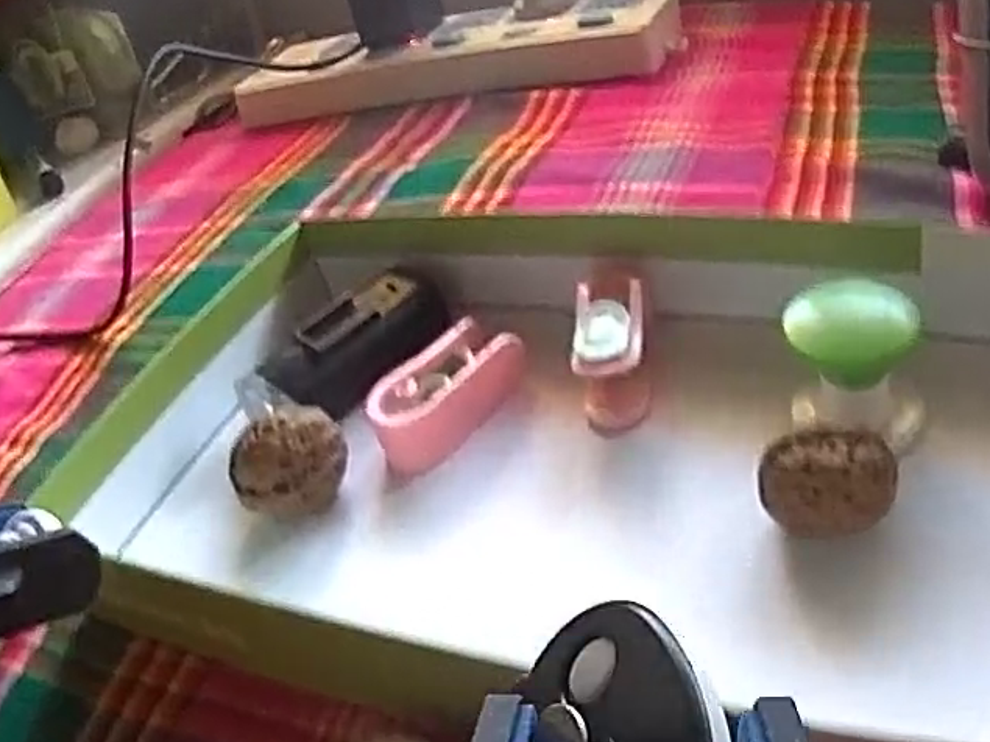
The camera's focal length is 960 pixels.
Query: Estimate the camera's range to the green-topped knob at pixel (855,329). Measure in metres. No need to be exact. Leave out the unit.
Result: 0.21
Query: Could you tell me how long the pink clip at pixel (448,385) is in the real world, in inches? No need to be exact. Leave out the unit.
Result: 2
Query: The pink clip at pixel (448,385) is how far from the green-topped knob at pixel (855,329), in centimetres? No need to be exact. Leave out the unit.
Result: 10
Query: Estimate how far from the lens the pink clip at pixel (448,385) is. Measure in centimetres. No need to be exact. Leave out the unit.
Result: 25
